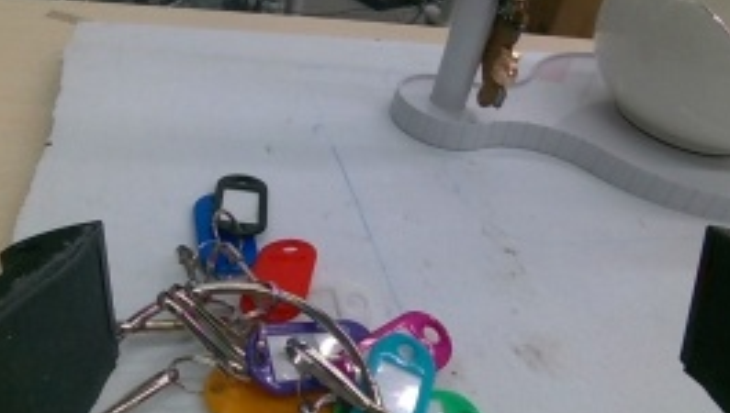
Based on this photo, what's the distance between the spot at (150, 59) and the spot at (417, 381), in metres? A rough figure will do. Around 0.25 metres
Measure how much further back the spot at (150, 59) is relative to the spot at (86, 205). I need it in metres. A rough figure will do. Around 0.10 metres
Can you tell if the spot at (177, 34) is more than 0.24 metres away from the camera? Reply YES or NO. YES
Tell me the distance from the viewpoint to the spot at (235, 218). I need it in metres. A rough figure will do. Around 0.23 metres
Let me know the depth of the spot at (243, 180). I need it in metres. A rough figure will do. Around 0.26 metres
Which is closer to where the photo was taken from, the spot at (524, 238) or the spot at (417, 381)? The spot at (417, 381)
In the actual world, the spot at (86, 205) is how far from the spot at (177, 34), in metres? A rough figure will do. Around 0.17 metres
